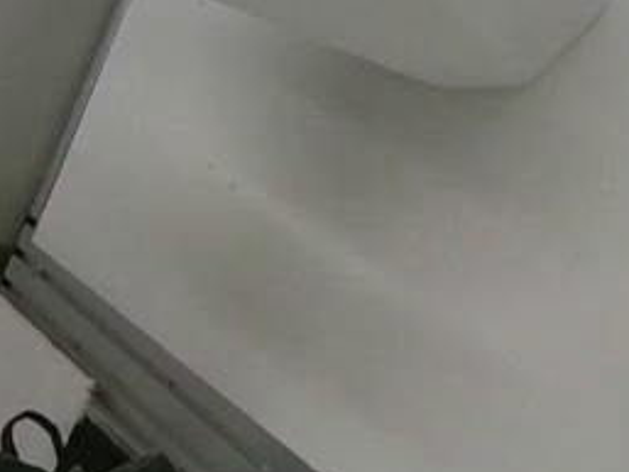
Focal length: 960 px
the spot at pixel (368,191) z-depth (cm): 63.6
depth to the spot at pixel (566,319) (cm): 52.7
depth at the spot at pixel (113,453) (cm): 74.3
